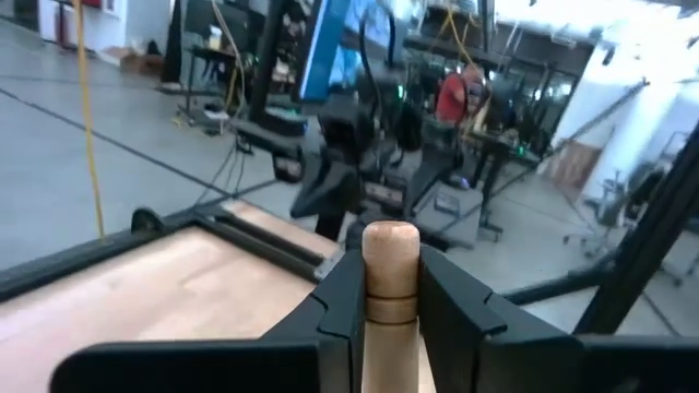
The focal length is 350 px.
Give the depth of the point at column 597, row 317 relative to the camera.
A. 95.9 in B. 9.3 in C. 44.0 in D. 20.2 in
D

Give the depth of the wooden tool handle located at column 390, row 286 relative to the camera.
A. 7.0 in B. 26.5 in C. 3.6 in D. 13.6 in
C

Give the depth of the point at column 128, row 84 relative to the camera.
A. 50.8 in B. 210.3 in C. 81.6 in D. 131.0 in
B

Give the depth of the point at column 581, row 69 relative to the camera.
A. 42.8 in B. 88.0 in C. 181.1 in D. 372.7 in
C

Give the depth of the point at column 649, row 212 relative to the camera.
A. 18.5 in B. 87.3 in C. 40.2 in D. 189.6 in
A

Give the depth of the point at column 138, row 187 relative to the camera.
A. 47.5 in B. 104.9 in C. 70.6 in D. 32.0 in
B

